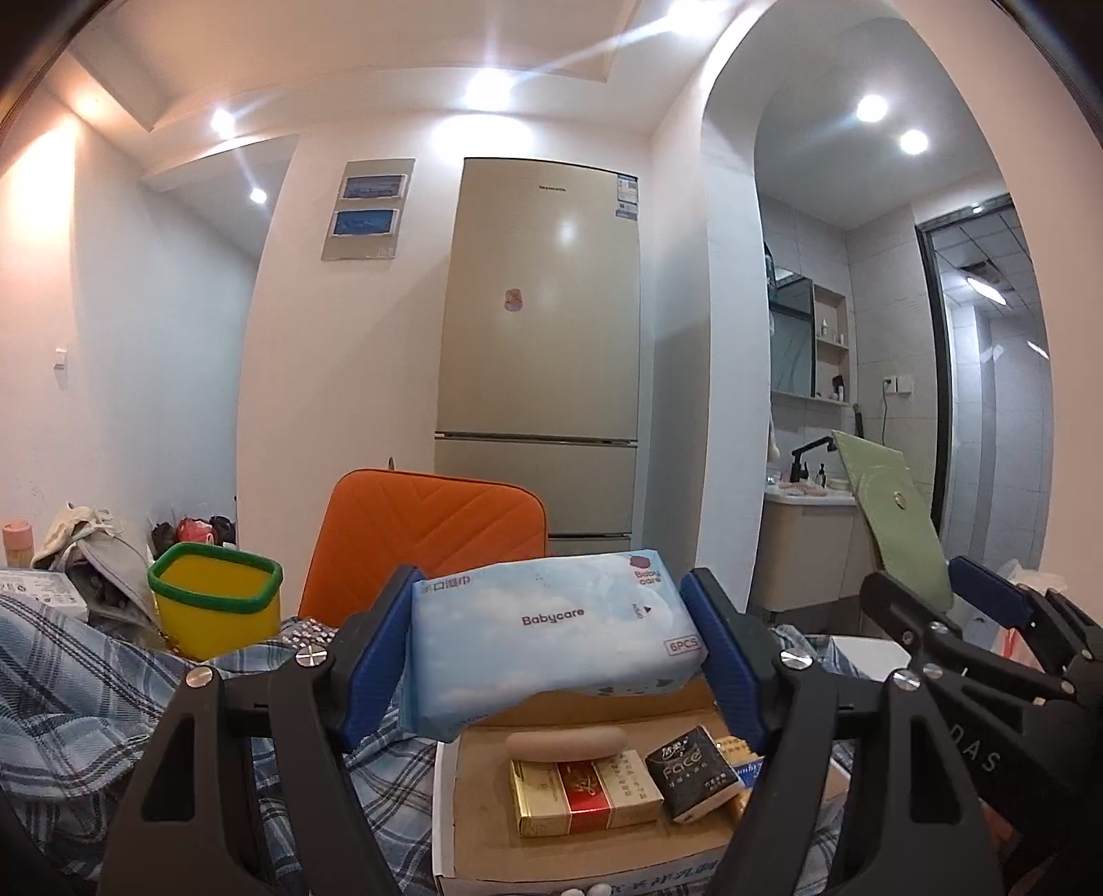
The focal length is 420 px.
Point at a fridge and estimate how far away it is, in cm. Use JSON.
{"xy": [544, 344], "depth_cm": 106.0}
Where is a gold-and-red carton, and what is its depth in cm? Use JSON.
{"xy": [586, 792], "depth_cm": 20.1}
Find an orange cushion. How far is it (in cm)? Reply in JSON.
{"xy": [421, 545], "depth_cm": 53.7}
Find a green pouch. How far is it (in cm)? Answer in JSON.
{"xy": [889, 510], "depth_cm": 14.8}
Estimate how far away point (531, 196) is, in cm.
103.0
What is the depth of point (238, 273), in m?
2.49
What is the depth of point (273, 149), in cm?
139.3
